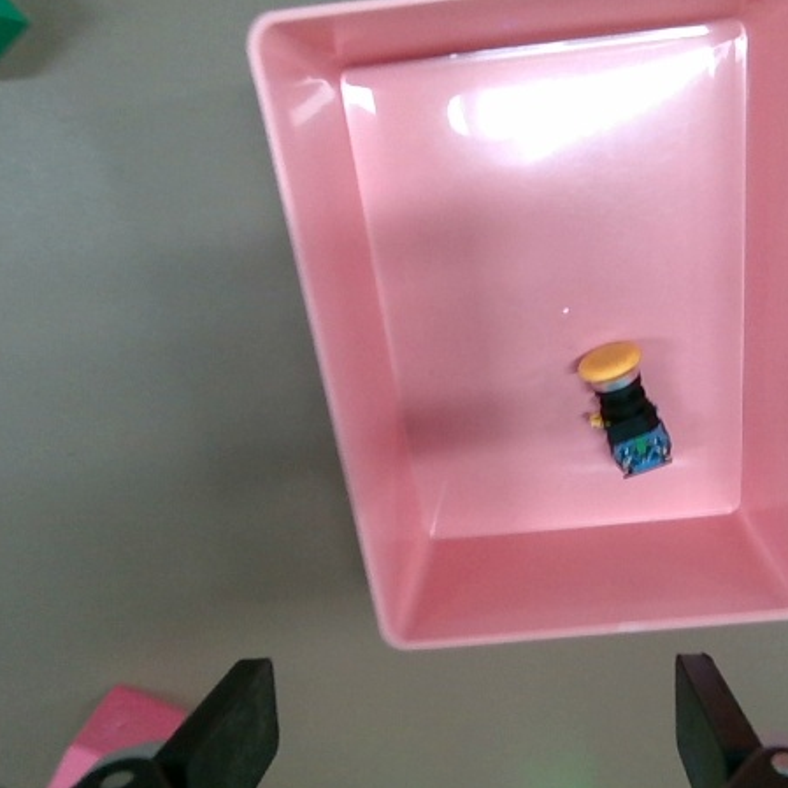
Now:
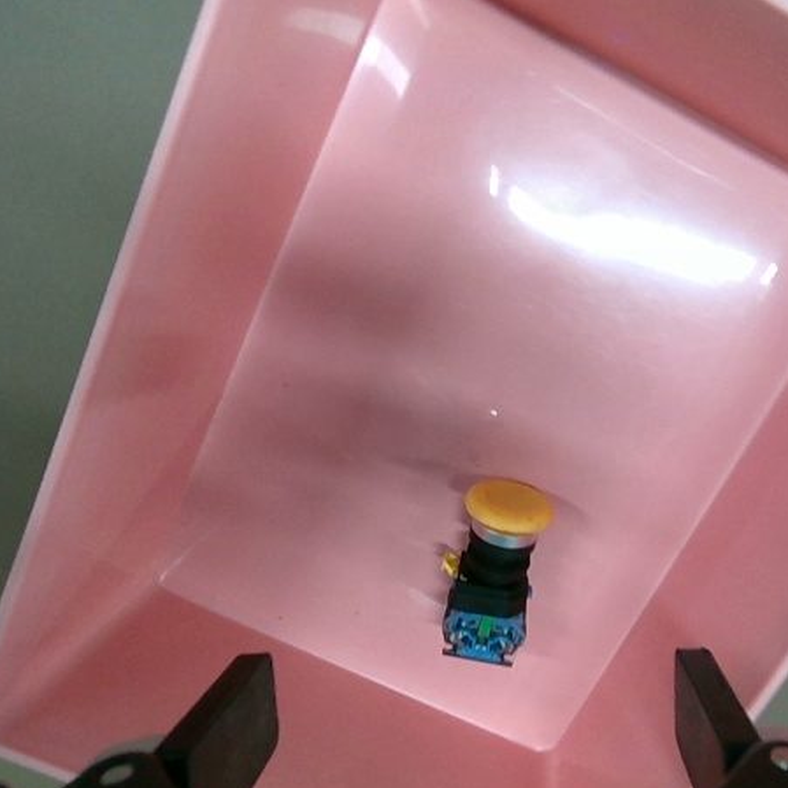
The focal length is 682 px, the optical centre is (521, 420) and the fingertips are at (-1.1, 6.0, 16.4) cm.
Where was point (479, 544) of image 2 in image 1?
[605, 396]
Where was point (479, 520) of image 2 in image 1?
[595, 380]
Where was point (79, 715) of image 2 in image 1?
[440, 613]
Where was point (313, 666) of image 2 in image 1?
[552, 536]
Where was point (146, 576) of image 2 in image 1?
[423, 536]
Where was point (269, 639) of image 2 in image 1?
[516, 534]
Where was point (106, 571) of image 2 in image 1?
[401, 545]
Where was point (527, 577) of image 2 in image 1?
[648, 398]
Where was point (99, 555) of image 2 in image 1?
[393, 538]
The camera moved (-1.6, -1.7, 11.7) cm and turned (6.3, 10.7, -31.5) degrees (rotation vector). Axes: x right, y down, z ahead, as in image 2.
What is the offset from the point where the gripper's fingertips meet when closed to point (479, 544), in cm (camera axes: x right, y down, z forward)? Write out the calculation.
In image 1: (605, 396)
Lens distortion: small
Without the rotation = (605, 396) rotated by (-6.3, -10.7, 31.5) degrees = (463, 481)
Disparity in y = 481 − 544 = -63 px
Pixels from centre = 481 − 420 = 61 px
Depth = (focal length × move down − pixels from centre × move ahead) ÷ disparity = (682 × (-1.7) − 61 × 11.7) ÷ (-63) = (-1159.4 − 713.7) ÷ (-63) = -1873.1 ÷ (-63) = 29.7 cm
Right of the camera = (x − centre x) × depth ÷ focal length = (479 − 521) × 29.7 ÷ 682 = -1.8 cm
Down from the camera = (y − centre y) × depth ÷ focal length = (544 − 420) × 29.7 ÷ 682 = 5.4 cm
From the fingertips = (right, down, depth) − fingertips = (-1.8, 5.4, 29.7) − (-1.1, 6.0, 16.4) = (-0.7, -0.6, 13.3) cm
Is that point where the fingertips would close? no
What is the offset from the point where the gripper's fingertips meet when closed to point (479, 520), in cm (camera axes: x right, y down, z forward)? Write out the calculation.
In image 1: (595, 380)
Lens distortion: small
Without the rotation = (595, 380) rotated by (-6.3, -10.7, 31.5) degrees = (463, 462)
Disparity in y = 462 − 520 = -58 px
Pixels from centre = 462 − 420 = 42 px
Depth = (focal length × move down − pixels from centre × move ahead) ÷ disparity = (682 × (-1.7) − 42 × 11.7) ÷ (-58) = (-1159.4 − 491.4) ÷ (-58) = -1650.8 ÷ (-58) = 28.5 cm
Right of the camera = (x − centre x) × depth ÷ focal length = (479 − 521) × 28.5 ÷ 682 = -1.8 cm
Down from the camera = (y − centre y) × depth ÷ focal length = (520 − 420) × 28.5 ÷ 682 = 4.2 cm
From the fingertips = (right, down, depth) − fingertips = (-1.8, 4.2, 28.5) − (-1.1, 6.0, 16.4) = (-0.7, -1.8, 12.1) cm
Is that point where the fingertips would close? no
